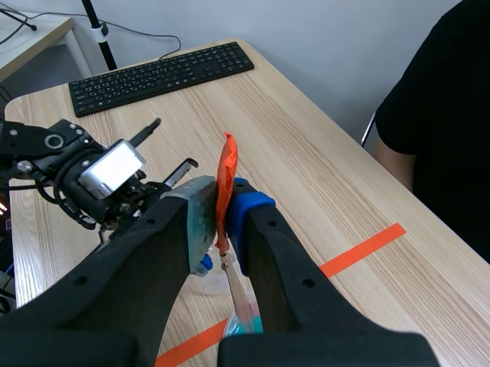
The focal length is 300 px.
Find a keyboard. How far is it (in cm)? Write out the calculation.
Position in the image: (121, 87)
Endpoints: (72, 100), (245, 54)
Apparent size = √((245 − 72)² + (100 − 54)²) = 179 px
Actual size ≈ 41.6 cm
Distance = focal length × actual size ÷ apparent size = 300 × 41.6 ÷ 179 = 69.7 cm
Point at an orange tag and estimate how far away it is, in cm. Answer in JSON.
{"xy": [228, 160], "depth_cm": 11.0}
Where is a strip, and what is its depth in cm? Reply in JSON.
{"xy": [210, 336], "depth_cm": 37.4}
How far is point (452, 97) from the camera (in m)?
0.460
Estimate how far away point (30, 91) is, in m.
1.010
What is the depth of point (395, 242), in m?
0.450
